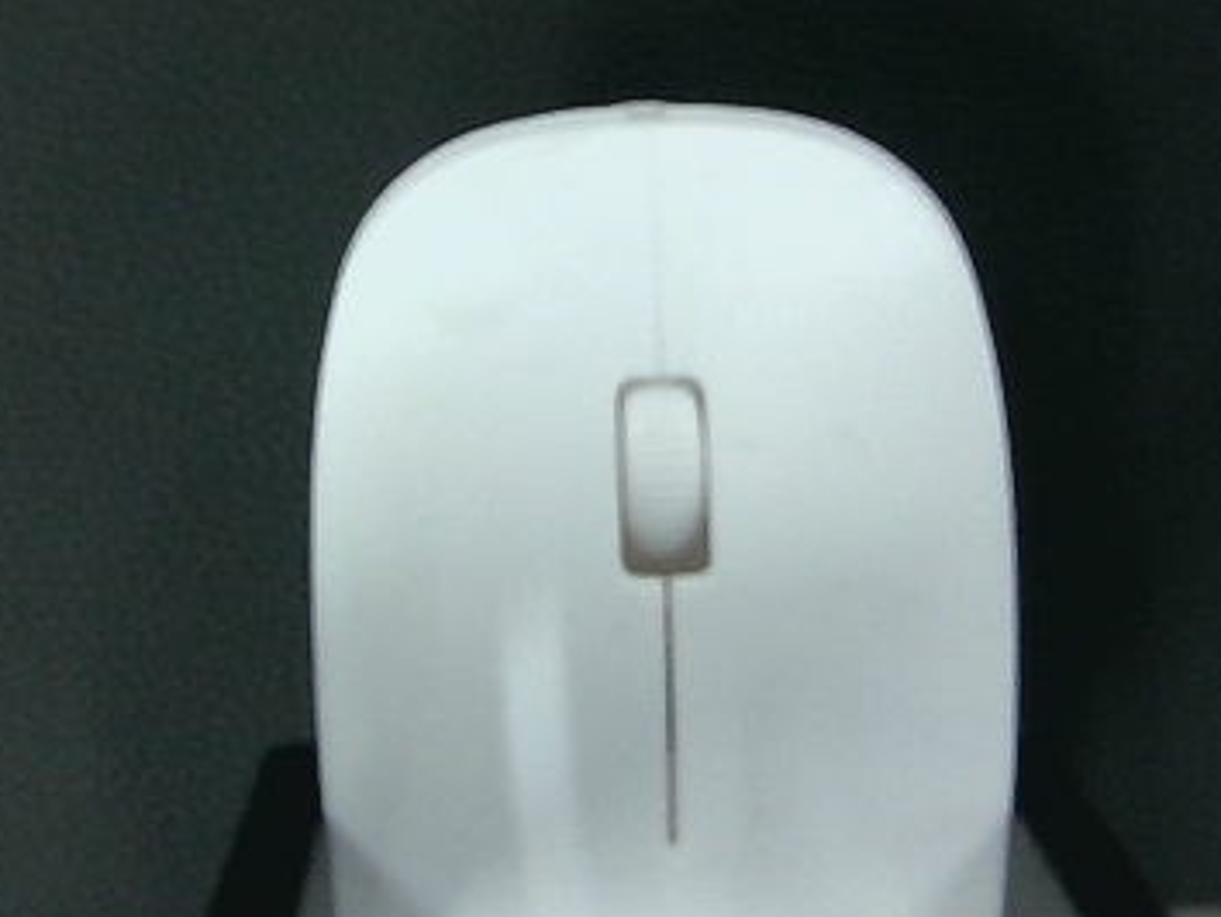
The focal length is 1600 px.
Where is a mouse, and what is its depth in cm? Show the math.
Location: (670, 580)
Edge pixels: (315, 587), (1012, 587)
Apparent span = 1012 - 315 = 697 px
Physical span ≈ 6.0 cm
Depth = focal length * physical span / apparent span = 1600 * 6.0 / 697 = 13.8 cm
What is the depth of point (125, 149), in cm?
16.4
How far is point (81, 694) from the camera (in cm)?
17.5
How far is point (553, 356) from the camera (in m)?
0.135
